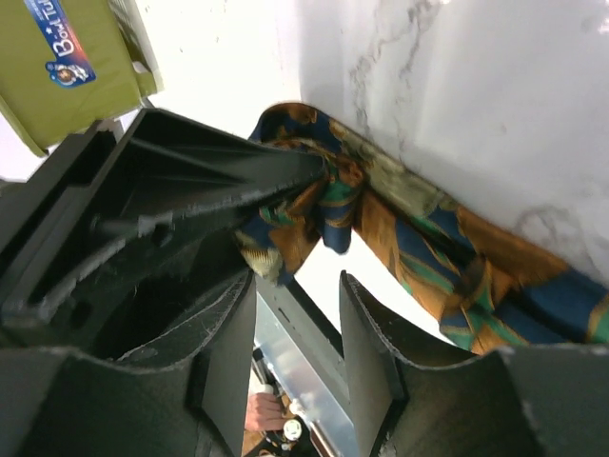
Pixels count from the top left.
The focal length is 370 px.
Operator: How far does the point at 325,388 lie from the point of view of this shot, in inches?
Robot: 17.2
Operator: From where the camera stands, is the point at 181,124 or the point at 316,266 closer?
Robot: point at 181,124
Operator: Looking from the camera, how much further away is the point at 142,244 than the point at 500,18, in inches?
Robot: 1.2
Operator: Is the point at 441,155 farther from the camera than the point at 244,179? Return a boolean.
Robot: False
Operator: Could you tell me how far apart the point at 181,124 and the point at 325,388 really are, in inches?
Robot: 14.6
